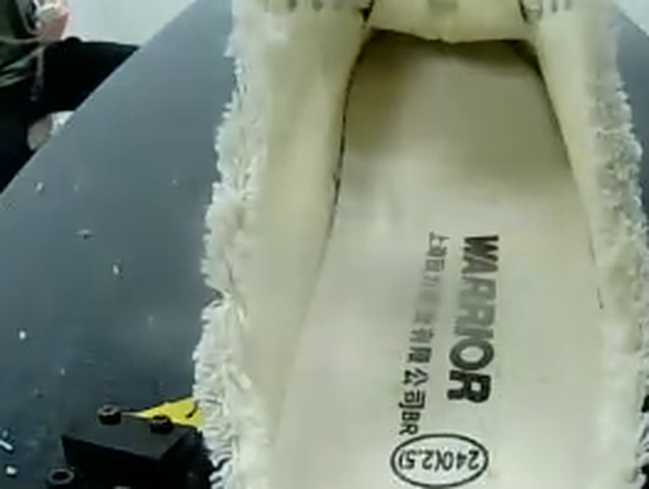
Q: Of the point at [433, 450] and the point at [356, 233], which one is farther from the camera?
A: The point at [356, 233]
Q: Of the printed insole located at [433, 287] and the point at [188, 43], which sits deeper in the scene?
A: The point at [188, 43]
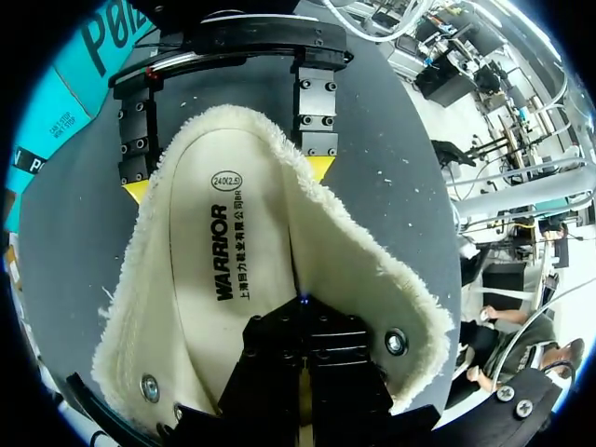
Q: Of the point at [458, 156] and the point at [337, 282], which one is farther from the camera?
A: The point at [458, 156]
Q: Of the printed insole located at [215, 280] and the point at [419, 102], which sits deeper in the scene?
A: The point at [419, 102]
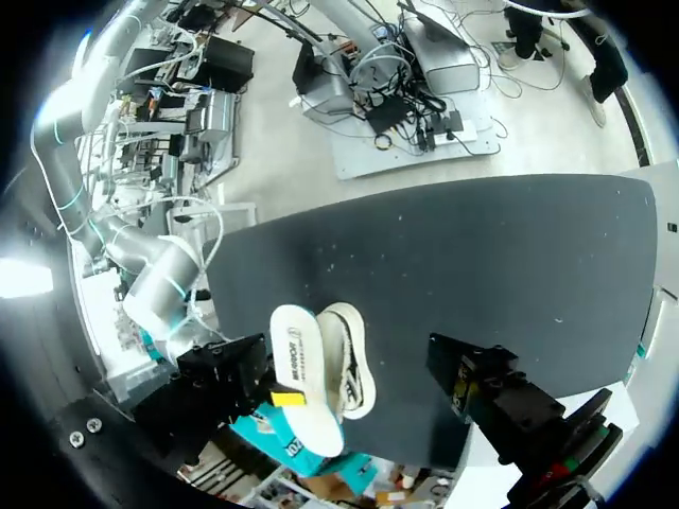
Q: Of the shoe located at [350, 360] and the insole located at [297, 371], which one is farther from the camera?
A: The shoe
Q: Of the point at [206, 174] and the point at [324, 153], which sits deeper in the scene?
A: The point at [206, 174]
